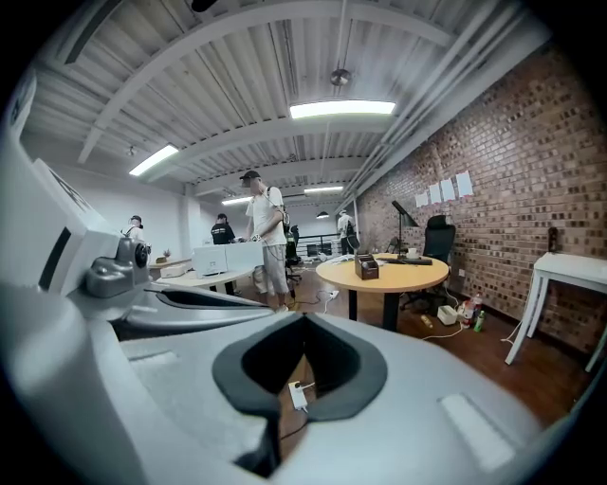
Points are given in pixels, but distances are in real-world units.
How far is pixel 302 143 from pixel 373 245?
3622 millimetres

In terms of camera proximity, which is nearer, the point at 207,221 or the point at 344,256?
the point at 344,256

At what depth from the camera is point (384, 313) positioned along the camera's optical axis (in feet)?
2.919

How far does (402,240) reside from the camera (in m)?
2.807

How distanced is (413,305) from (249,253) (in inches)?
83.88

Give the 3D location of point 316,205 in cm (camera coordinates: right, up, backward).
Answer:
(40.4, 138.1, -534.9)

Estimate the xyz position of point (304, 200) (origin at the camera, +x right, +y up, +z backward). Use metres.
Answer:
(-0.028, 1.539, -5.256)

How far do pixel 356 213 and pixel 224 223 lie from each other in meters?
4.720

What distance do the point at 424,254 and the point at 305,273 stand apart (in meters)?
2.847

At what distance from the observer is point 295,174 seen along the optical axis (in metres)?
3.580

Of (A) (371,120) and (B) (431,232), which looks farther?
(A) (371,120)

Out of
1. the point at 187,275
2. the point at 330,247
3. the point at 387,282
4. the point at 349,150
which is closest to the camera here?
the point at 387,282

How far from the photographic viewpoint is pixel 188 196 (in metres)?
3.574

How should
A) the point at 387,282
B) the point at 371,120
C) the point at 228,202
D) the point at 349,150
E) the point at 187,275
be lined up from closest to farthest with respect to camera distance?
the point at 387,282, the point at 187,275, the point at 371,120, the point at 349,150, the point at 228,202

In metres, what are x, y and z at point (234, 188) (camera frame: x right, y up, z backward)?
(-2.333, 1.757, -4.283)

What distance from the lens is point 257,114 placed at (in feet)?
5.894

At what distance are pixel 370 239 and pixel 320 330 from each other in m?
5.006

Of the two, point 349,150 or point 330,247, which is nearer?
point 349,150

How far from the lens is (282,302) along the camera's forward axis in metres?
1.818

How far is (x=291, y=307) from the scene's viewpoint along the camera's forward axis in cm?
203.8

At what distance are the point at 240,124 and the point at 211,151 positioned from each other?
706mm

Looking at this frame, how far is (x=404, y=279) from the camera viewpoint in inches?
26.01

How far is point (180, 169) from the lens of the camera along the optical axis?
2.723 m
